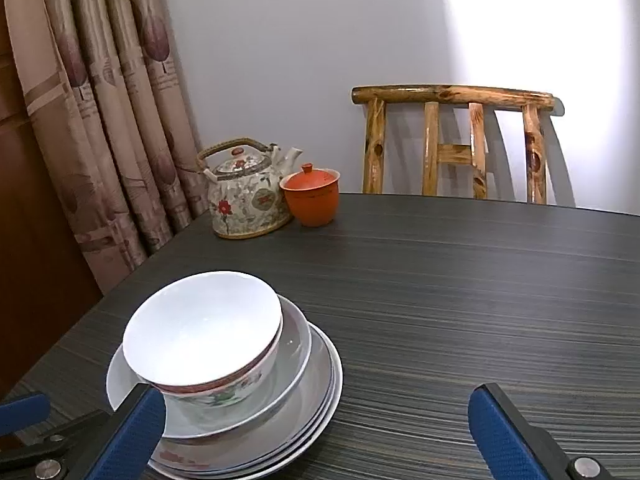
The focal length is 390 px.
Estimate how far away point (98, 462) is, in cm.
7.1
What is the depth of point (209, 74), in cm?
85.4
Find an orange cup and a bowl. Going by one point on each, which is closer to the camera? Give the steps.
Orange cup: pixel (310, 191), depth ≈ 51.9 cm
Bowl: pixel (202, 340), depth ≈ 25.8 cm
Comparison: 25.8 < 51.9
Answer: bowl
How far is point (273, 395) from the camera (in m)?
0.237
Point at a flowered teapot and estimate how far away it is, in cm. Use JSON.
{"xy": [247, 203], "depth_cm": 54.3}
